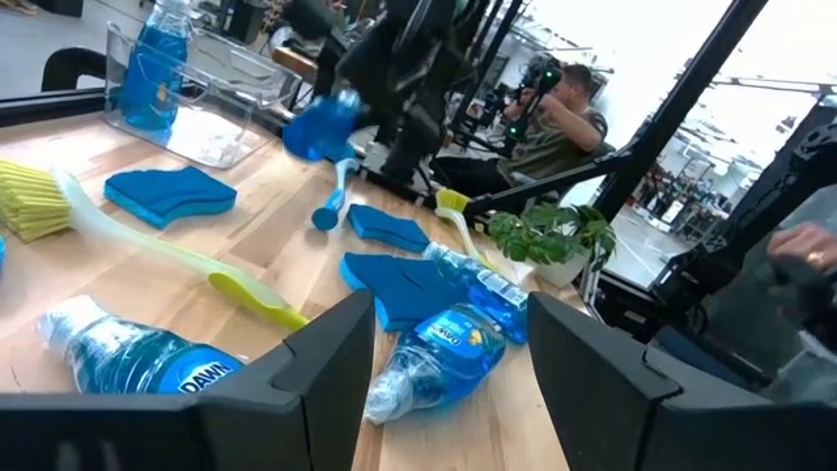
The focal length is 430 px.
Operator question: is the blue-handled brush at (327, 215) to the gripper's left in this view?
yes

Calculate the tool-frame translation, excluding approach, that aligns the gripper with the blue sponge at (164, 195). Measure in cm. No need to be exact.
25 cm to the left, then 4 cm down

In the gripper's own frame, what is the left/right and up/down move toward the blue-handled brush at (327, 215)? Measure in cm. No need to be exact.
12 cm to the left, then 9 cm down

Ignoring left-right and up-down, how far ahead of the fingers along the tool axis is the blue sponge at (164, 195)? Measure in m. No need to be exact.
roughly 0.29 m

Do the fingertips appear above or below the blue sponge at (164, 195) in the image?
below

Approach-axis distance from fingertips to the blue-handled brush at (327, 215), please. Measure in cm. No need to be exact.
roughly 39 cm

